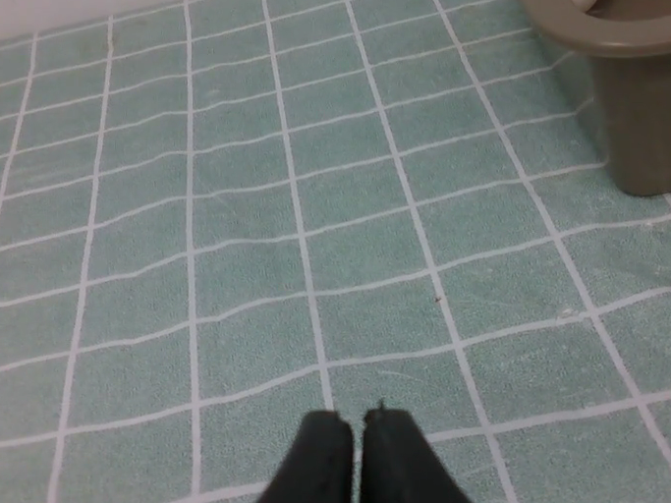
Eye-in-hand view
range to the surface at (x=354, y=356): 308 millimetres
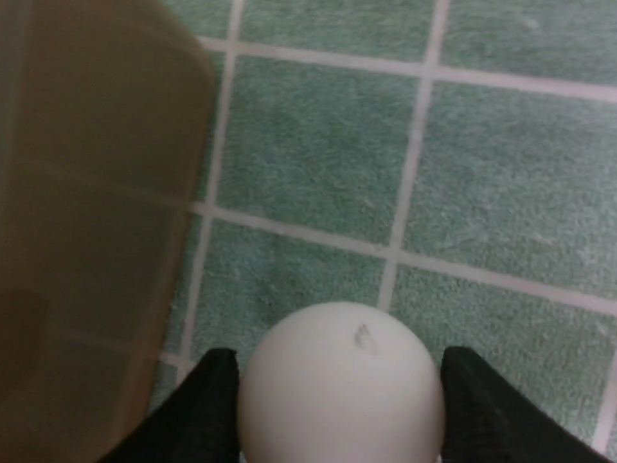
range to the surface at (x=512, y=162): 120 millimetres
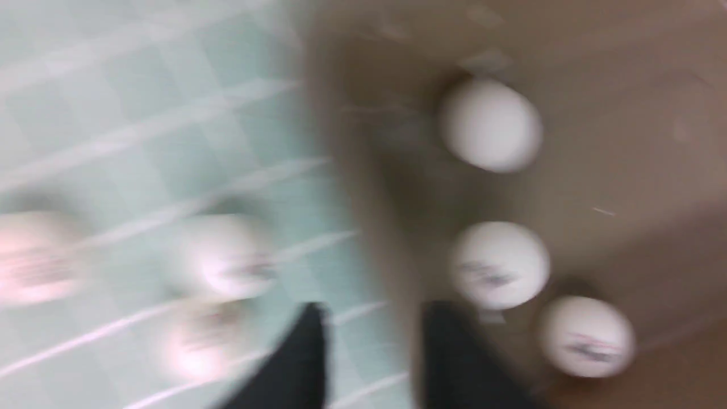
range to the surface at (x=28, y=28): 233 millimetres
